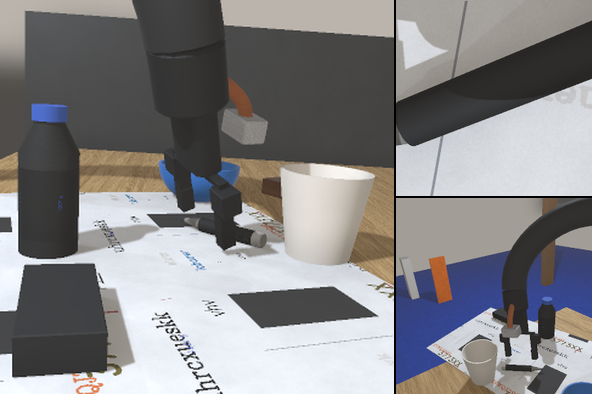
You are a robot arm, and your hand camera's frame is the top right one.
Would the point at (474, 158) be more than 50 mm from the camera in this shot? Yes
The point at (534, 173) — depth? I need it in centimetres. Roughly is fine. Estimated at 11 cm.
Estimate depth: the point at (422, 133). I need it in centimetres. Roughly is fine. That's 10 cm.
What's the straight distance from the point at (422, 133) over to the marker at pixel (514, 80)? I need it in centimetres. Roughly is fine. approx 3 cm
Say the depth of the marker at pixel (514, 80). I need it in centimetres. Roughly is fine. Roughly 9 cm.
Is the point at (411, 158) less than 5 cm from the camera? No
